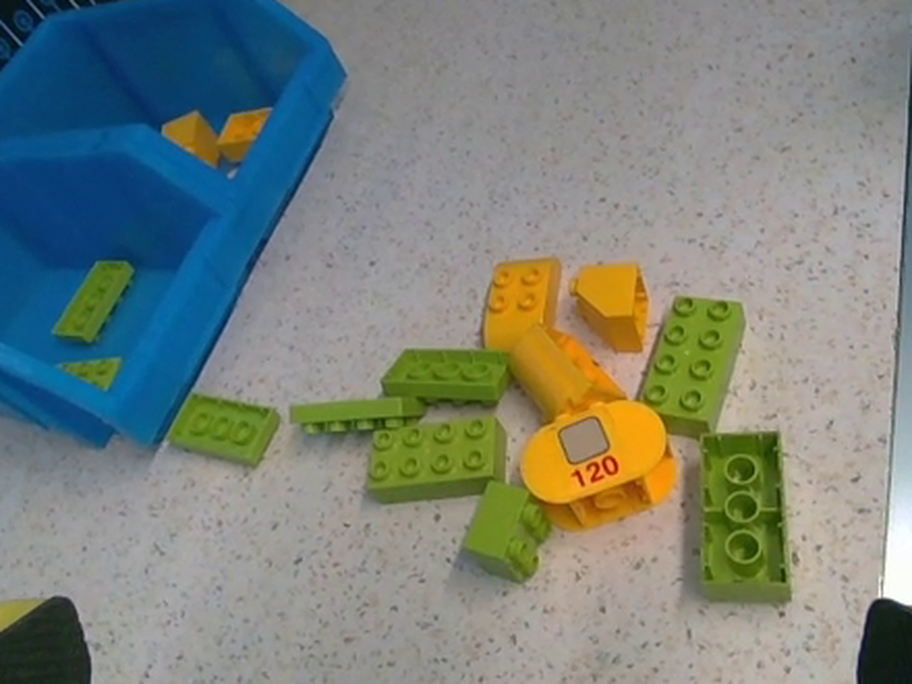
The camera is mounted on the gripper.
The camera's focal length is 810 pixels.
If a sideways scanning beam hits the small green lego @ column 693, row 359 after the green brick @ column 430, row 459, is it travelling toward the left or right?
right
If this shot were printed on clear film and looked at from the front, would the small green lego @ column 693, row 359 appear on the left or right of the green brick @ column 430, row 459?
right
